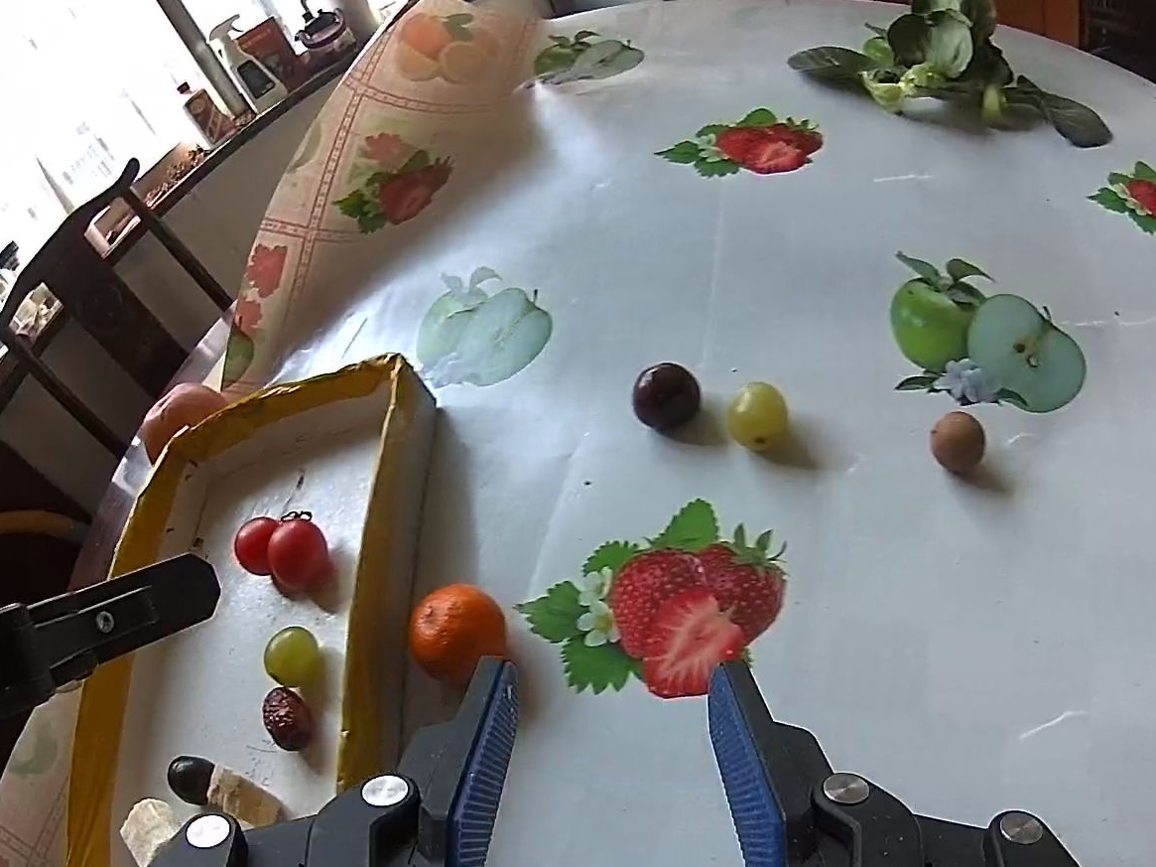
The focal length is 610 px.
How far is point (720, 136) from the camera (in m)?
0.308
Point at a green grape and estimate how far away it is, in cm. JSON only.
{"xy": [758, 413], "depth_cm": 21.9}
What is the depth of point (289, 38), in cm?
92.7
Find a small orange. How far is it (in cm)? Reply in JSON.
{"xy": [454, 629], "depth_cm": 19.8}
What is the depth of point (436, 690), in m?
0.220
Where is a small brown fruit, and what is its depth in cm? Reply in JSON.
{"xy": [957, 436], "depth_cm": 18.9}
